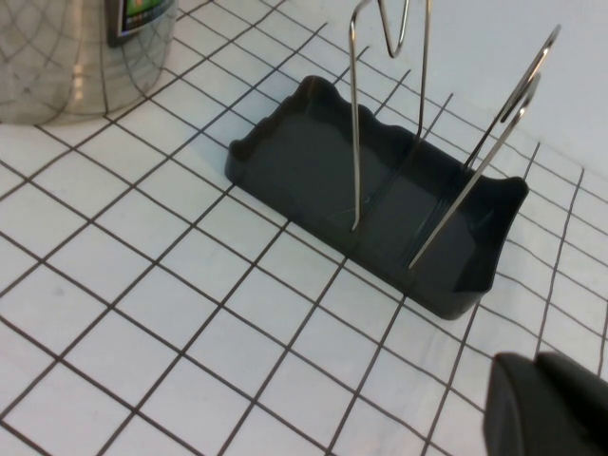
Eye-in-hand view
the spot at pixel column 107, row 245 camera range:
359 millimeters
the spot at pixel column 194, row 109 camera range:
459 millimeters
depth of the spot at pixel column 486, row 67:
572 millimeters
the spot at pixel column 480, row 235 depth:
470 millimeters
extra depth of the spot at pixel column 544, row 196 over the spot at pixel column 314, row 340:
175 millimeters
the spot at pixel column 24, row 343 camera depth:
309 millimeters
